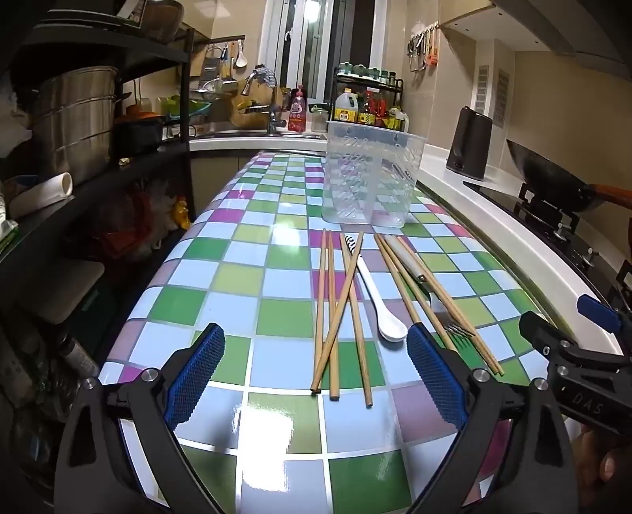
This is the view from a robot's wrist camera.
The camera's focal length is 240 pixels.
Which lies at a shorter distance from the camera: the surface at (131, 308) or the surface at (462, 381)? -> the surface at (462, 381)
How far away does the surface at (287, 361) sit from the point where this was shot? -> 0.171 m
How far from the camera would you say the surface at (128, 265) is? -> 0.613 m
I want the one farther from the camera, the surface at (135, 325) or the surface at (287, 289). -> the surface at (287, 289)
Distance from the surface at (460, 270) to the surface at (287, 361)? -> 0.260 m
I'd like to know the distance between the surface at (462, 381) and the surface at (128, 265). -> 0.858 m
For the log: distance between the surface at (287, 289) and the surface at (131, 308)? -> 0.591 m
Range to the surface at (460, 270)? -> 0.294 m
